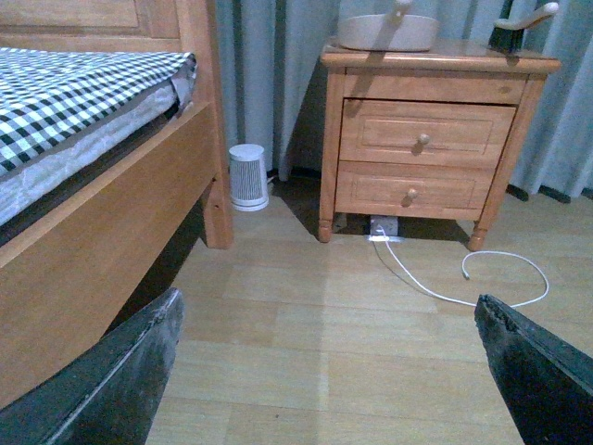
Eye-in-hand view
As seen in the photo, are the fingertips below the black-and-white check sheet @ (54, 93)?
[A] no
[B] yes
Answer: B
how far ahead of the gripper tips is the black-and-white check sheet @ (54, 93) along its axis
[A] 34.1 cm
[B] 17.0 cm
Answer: A
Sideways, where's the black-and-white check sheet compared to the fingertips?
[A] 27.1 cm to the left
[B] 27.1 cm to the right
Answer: A
